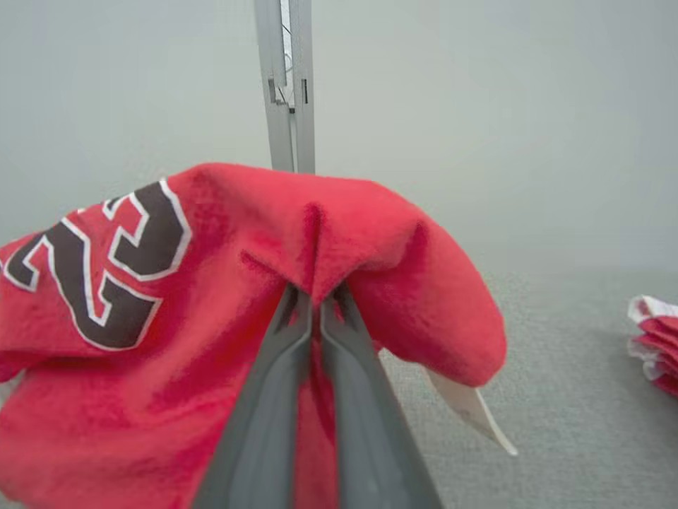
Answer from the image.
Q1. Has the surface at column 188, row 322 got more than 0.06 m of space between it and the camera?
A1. Yep

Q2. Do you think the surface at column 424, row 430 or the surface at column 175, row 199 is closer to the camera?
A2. The surface at column 175, row 199 is in front.

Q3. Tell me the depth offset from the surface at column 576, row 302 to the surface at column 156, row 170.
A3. Estimated 0.322 m.

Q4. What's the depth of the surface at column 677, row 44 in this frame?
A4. It's 0.464 m away.

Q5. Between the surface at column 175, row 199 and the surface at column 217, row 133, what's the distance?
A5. ~0.524 m

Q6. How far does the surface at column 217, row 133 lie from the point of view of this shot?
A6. I'd say 0.588 m.

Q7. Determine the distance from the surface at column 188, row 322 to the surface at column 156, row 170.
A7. Roughly 0.600 m in a straight line.

